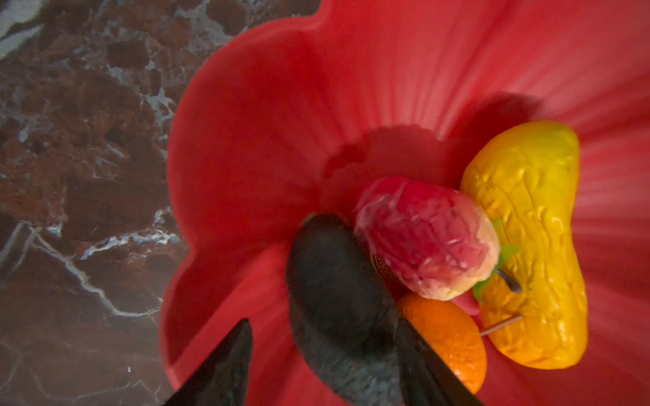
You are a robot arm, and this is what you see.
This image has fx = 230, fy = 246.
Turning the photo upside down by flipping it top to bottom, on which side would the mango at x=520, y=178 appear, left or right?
right
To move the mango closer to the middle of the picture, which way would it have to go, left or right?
left
